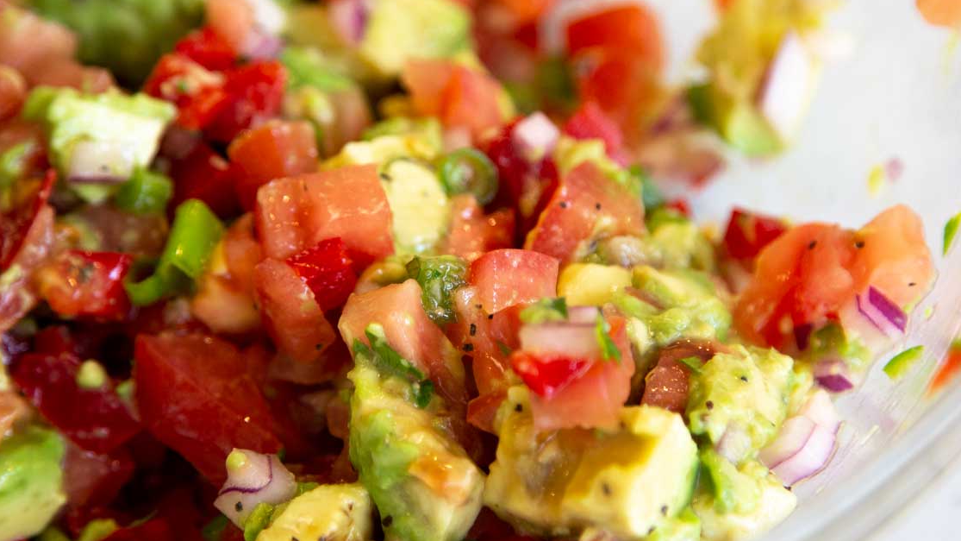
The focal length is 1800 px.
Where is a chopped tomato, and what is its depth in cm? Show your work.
Pixel: (200, 399)
Endpoints: (138, 336), (270, 453)
Size in pixels = sqrt((270 - 138)**2 + (453 - 336)**2) = 176 px
Actual size ~ 2.2 cm
Depth = focal length * actual size / size in pixels = 1800 * 2.2 / 176 = 22.5 cm
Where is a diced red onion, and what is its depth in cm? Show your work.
Pixel: (787, 87)
Endpoints: (781, 140), (795, 31)
Size in pixels = sqrt((795 - 781)**2 + (140 - 31)**2) = 110 px
Actual size ~ 1.6 cm
Depth = focal length * actual size / size in pixels = 1800 * 1.6 / 110 = 26.2 cm
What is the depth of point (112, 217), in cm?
24.1
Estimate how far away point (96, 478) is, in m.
0.232
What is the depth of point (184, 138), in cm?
24.6
